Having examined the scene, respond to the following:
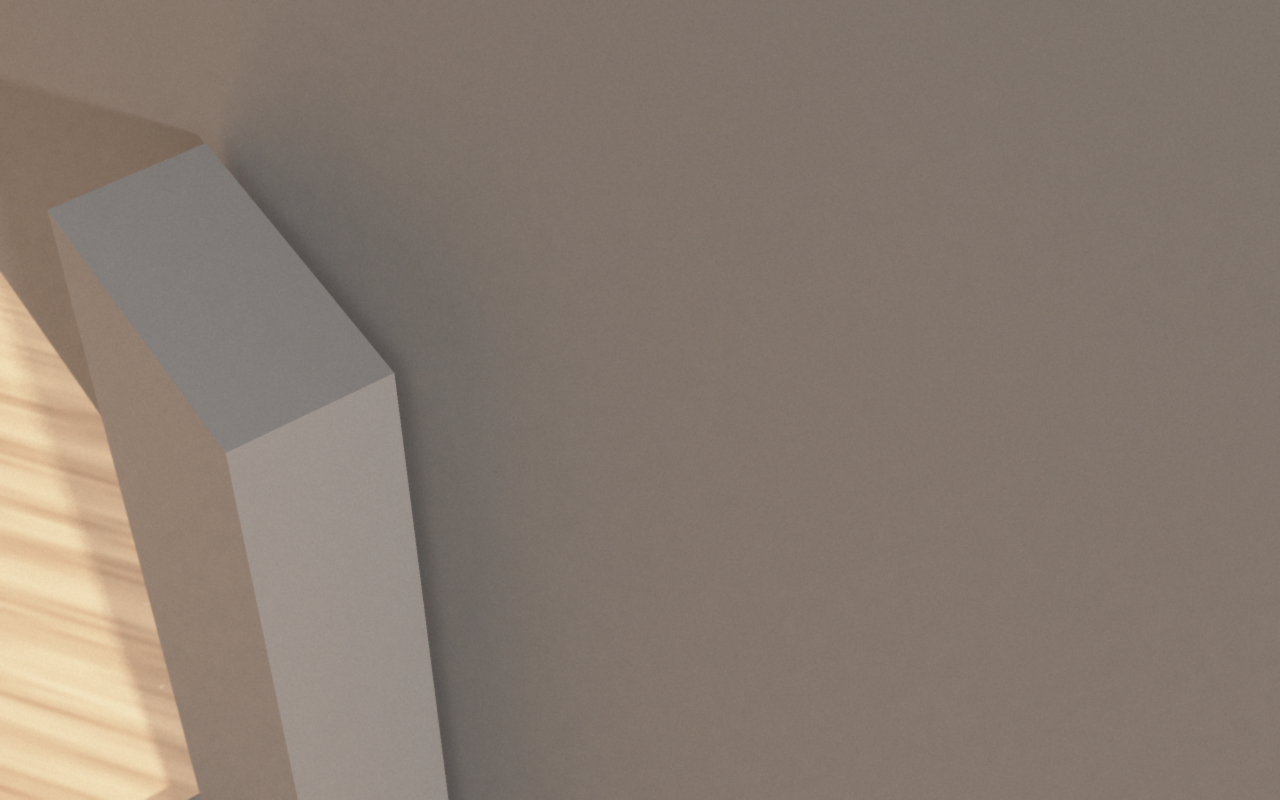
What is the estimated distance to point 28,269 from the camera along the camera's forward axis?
530 millimetres

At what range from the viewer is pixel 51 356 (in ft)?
2.352

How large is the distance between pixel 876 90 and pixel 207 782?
28.8cm

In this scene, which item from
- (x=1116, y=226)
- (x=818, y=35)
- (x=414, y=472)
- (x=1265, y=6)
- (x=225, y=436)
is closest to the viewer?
(x=1265, y=6)

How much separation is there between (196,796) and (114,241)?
0.286 metres

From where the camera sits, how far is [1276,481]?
0.554 feet

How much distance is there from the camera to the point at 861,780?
0.254m

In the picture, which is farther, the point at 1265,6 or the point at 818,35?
the point at 818,35

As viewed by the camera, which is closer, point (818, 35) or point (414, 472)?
point (818, 35)

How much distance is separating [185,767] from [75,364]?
0.443ft

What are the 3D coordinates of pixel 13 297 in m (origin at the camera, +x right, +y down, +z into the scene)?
(-0.185, -0.030, 0.733)

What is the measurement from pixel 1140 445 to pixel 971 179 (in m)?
0.024

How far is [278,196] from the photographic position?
345 mm

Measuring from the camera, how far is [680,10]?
0.705ft

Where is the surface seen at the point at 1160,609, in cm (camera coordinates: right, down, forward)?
(4.0, 1.6, 18.9)

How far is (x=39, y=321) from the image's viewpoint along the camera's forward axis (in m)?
0.545

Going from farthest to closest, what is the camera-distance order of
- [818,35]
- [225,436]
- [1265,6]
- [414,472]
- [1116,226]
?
1. [414,472]
2. [225,436]
3. [818,35]
4. [1116,226]
5. [1265,6]

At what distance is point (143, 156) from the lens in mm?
401

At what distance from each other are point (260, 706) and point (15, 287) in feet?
0.689

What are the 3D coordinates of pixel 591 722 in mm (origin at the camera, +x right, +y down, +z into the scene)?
(-6, 42, 325)

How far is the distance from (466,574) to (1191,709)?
168 millimetres

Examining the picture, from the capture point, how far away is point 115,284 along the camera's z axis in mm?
340

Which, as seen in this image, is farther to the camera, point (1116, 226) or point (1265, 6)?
point (1116, 226)
